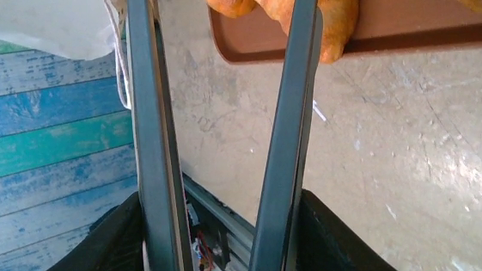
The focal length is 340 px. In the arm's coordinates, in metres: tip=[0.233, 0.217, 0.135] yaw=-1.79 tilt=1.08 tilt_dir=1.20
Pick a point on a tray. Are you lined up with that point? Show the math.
Tray: pixel (388, 17)
Spot straight below the gripper: (473, 114)
Offset right in the picture: about -0.047 m
Offset up in the picture: about 0.039 m
Picture right, in the arm's axes = (cos(yaw), sin(yaw)) = (cos(-1.79), sin(-1.79)) = (-0.217, -0.976)
Picture up, in the arm's axes = (-sin(yaw), cos(yaw)) = (0.976, -0.217)
Move = offset right * picture right + offset up * picture up = -0.047 * (-0.217, -0.976) + 0.039 * (0.976, -0.217) = (0.048, 0.037) m
Goal = tip + move = (0.233, 0.217) + (0.048, 0.037) = (0.281, 0.254) m
Distance to move = sqrt(0.048^2 + 0.037^2) = 0.061 m
Lined up (within 0.02 m)? 0.061 >= 0.02, so no
